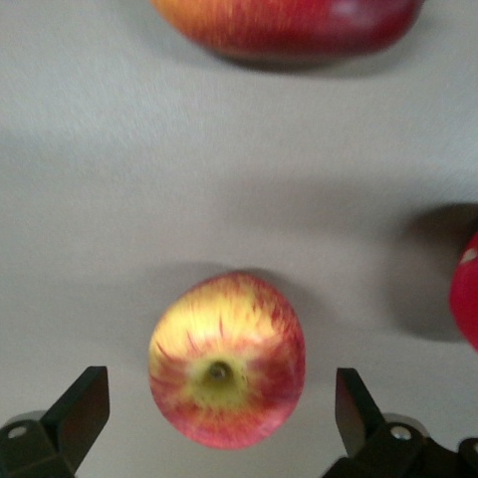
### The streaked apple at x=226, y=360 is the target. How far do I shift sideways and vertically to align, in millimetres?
right 2 mm; up 14 mm

